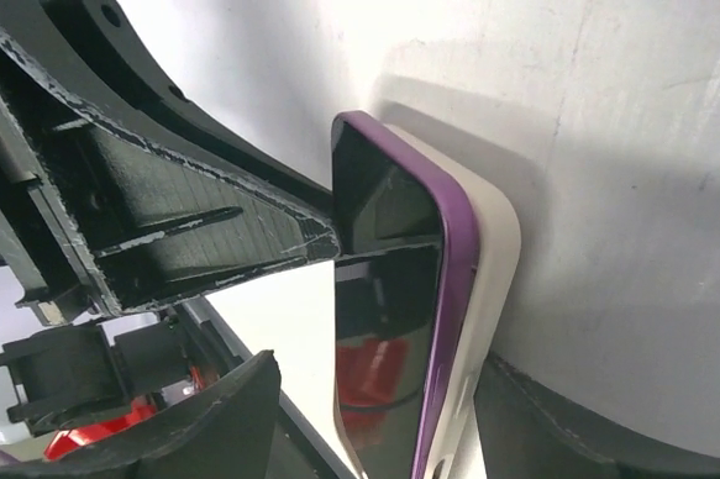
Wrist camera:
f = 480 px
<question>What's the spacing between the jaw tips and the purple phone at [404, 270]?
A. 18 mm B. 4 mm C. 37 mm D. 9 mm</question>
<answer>C. 37 mm</answer>
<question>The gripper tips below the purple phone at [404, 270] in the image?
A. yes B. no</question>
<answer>A. yes</answer>
